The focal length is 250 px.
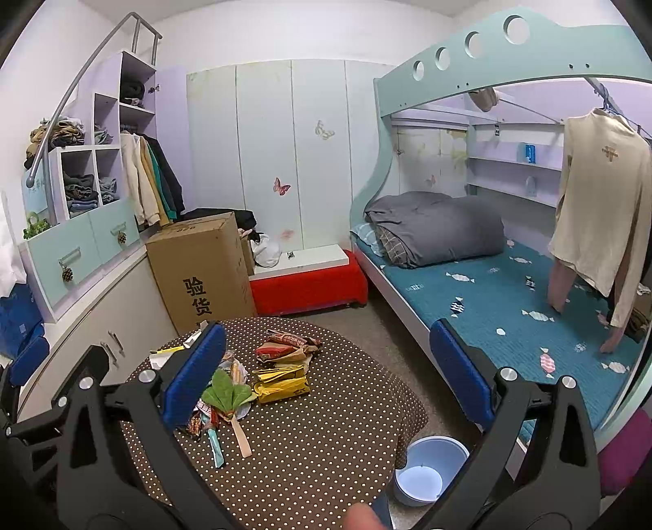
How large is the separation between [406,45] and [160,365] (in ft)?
8.18

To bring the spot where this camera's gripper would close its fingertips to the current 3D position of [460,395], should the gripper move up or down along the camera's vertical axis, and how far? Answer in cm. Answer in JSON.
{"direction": "down", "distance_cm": 1.8}

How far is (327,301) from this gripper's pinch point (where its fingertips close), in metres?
1.62

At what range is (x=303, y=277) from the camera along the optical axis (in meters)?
1.62

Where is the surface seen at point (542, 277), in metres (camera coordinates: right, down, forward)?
(1.260, 0.155, 1.066)

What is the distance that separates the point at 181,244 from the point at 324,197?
110.4 cm

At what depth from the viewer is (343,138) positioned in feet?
5.59

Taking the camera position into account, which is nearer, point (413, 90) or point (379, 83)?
point (413, 90)

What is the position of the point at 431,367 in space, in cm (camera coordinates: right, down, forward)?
(56.9, 63.2, 118.0)

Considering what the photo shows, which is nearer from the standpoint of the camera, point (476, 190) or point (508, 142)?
point (508, 142)

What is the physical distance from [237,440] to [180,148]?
5.745 feet

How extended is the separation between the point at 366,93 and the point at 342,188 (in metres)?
0.77

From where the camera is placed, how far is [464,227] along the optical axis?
1.37 m

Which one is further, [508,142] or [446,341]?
[508,142]

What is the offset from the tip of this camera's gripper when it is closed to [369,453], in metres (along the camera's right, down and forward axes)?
(0.059, 0.252, 0.139)

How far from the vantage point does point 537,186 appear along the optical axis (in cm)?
124.1

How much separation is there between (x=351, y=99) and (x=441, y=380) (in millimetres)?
1910

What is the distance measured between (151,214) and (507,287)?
194.5cm

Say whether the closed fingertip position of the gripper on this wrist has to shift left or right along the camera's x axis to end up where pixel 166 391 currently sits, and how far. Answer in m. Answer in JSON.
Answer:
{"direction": "left", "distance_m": 0.051}

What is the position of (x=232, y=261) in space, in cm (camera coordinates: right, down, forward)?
(-46.2, 5.1, 117.1)

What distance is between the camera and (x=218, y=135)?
1522 mm

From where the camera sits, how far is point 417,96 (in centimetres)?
112.5

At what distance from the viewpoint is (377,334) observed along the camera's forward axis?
1503 mm

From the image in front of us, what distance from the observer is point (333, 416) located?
0.34 meters

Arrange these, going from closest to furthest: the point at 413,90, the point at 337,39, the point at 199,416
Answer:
the point at 199,416 → the point at 413,90 → the point at 337,39

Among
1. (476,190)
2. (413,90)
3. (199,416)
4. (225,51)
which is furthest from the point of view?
(476,190)

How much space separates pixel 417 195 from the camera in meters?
1.83
